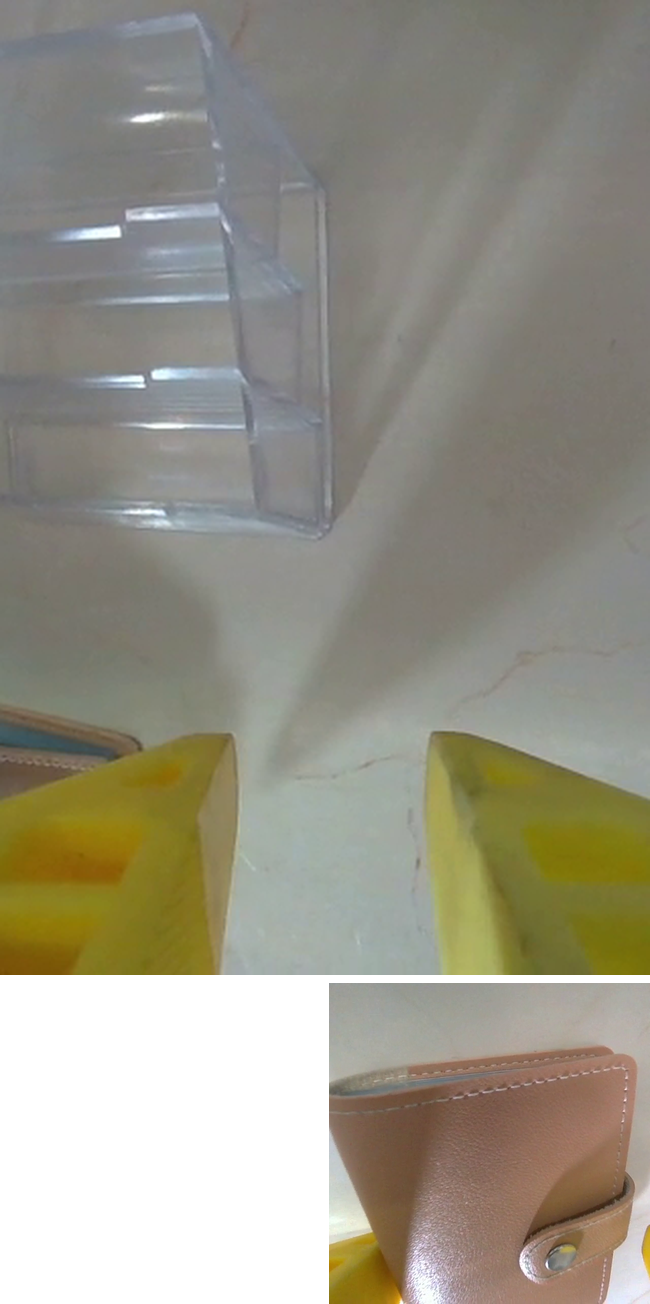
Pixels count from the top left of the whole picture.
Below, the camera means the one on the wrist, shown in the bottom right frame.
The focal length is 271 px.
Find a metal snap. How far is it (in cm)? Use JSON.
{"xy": [561, 1256], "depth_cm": 8.0}
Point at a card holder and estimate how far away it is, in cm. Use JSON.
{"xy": [488, 1173], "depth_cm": 6.5}
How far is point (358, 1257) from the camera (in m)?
0.070
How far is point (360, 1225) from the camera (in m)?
0.089
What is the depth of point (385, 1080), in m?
0.069
